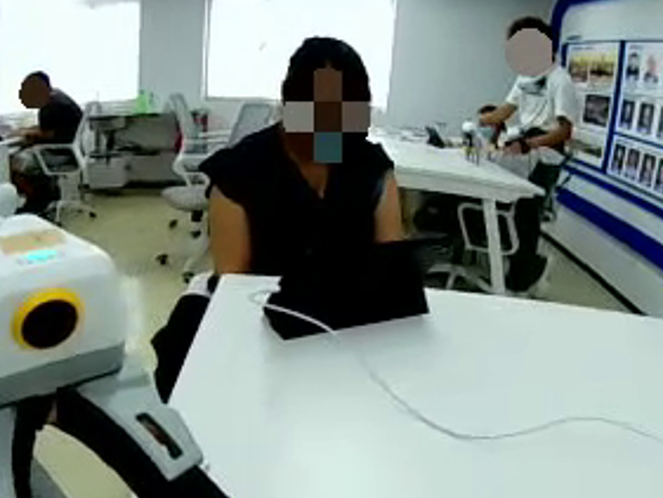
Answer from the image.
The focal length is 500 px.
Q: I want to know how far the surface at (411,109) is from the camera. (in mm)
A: 4421 millimeters.
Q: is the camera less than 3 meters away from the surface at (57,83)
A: No.
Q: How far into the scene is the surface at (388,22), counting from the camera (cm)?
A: 419.7 centimeters.
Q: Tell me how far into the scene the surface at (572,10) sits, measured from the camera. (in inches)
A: 145.0 inches.
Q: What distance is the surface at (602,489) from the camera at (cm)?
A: 37.4 centimeters.
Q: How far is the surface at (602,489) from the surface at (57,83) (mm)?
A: 5211 millimeters.
